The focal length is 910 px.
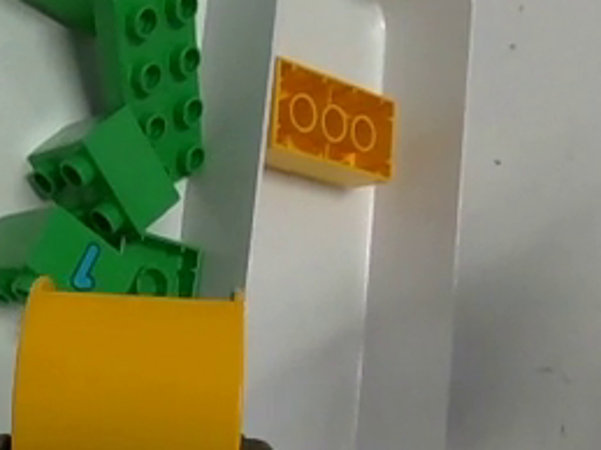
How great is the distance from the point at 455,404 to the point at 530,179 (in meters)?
0.126

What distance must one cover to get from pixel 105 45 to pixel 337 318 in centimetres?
15.3

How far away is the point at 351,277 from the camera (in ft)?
1.233

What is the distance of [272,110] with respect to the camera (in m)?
0.318

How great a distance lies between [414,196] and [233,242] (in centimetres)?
10.8

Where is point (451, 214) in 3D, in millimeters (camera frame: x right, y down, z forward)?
(56, -3, 363)

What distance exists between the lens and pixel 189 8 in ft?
0.914

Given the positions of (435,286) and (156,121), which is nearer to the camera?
(156,121)

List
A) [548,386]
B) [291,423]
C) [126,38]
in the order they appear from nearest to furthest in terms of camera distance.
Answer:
1. [126,38]
2. [291,423]
3. [548,386]

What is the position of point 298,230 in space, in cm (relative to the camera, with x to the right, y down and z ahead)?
(-0.2, 0.3, 35.5)

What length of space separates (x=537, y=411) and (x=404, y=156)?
17.1cm

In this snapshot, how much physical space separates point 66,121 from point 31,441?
0.576 ft

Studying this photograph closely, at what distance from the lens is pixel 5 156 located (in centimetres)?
26.4

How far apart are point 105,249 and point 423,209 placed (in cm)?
15.9

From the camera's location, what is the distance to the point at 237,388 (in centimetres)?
12.5

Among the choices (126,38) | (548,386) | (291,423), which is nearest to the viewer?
(126,38)

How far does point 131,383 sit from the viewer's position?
4.79 inches

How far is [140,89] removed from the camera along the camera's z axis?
10.58 inches

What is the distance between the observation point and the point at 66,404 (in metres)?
0.121

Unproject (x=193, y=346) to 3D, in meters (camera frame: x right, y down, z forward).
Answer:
(-0.015, 0.017, 0.126)

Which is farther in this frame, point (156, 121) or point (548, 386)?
point (548, 386)

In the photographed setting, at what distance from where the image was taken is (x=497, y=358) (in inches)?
17.76
